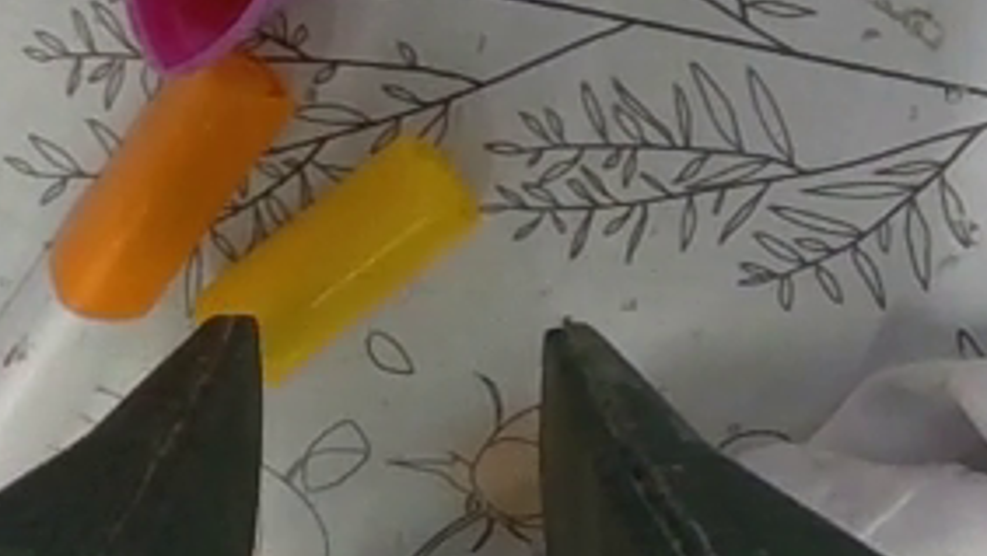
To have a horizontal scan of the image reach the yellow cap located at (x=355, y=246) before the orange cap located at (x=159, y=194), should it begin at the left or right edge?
right
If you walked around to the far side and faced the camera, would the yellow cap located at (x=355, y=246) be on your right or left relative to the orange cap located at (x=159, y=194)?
left
